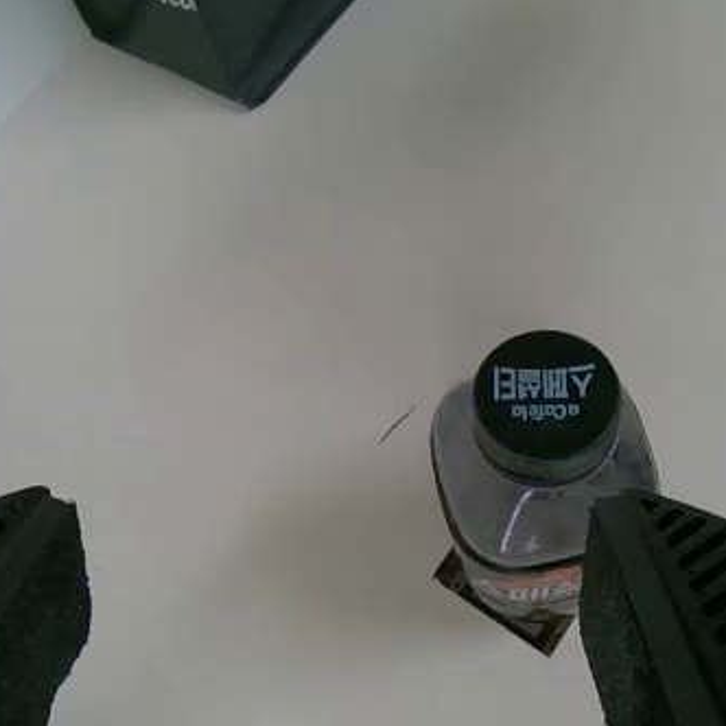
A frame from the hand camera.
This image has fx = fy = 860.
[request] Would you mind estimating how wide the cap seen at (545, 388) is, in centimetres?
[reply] ~3.6cm
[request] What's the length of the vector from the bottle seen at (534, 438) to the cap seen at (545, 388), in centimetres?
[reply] ~1.4cm
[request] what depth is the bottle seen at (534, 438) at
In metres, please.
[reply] ~0.215m
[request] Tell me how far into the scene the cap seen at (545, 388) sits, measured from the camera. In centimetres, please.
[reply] ~21.9cm
